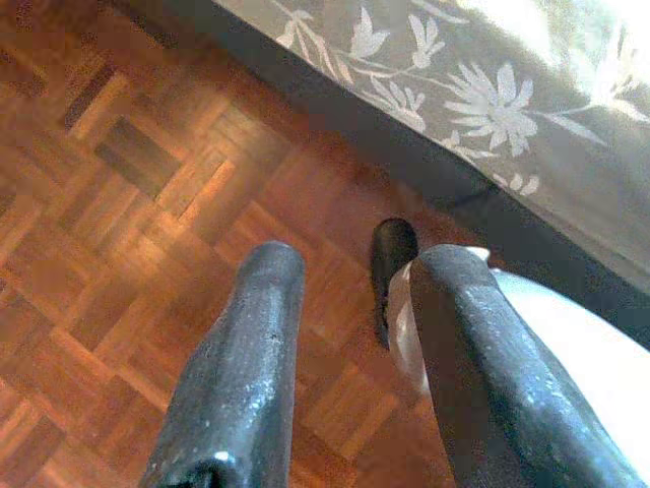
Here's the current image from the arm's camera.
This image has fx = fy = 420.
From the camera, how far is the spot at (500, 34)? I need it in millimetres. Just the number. 255
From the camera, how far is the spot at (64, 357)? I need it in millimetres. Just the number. 675
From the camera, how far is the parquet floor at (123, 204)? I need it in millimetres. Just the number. 678
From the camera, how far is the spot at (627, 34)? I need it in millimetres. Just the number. 222
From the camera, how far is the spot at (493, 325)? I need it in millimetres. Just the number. 66
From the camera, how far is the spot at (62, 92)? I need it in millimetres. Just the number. 686
